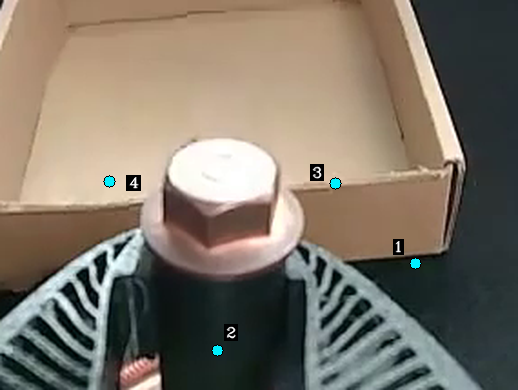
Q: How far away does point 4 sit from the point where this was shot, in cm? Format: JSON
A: {"result_cm": 30.5}
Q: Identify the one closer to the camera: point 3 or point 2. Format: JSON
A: {"result": "point 2"}
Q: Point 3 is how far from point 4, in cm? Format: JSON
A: {"result_cm": 9.9}
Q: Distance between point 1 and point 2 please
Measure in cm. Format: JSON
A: {"result_cm": 15.8}
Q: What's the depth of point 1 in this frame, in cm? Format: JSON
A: {"result_cm": 27.2}
